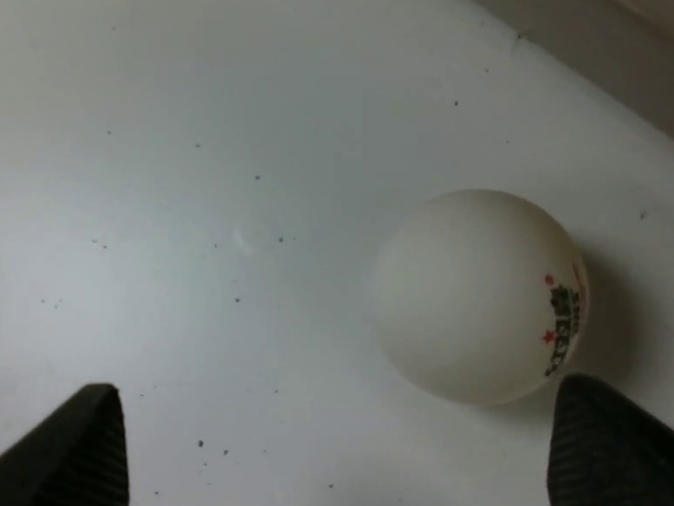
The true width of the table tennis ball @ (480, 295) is 4 cm.
